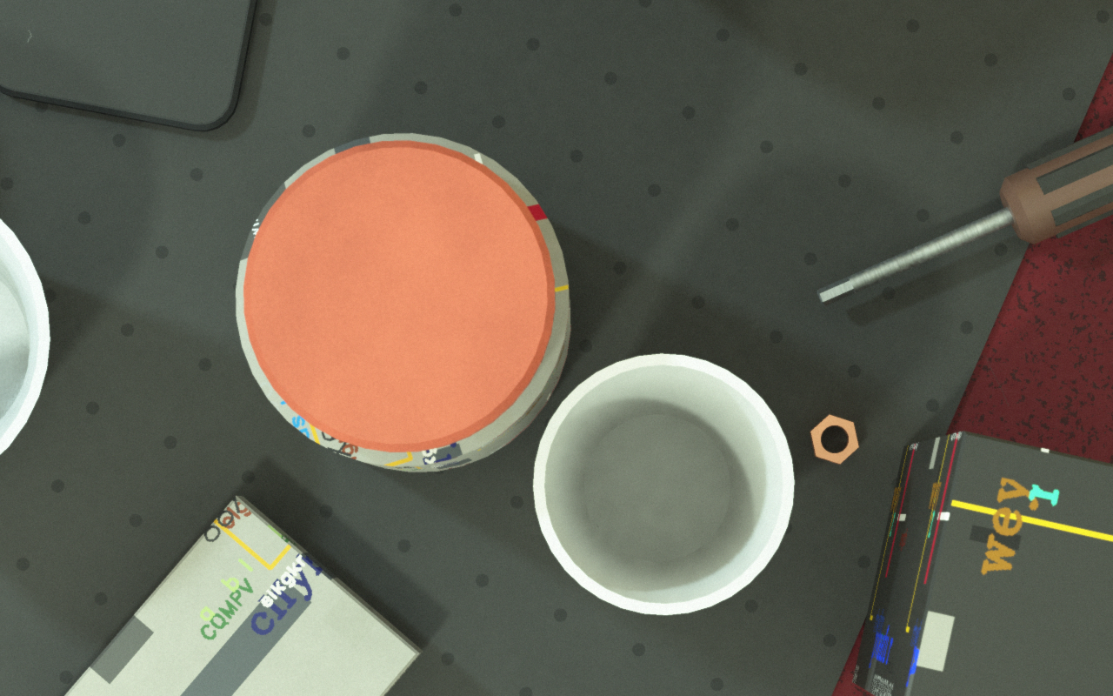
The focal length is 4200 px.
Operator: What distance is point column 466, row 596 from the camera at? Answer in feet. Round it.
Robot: 4 feet
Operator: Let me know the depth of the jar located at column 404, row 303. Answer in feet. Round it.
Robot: 4 feet
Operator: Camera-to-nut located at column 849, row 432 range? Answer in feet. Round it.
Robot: 4 feet
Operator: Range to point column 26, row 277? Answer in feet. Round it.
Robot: 4 feet
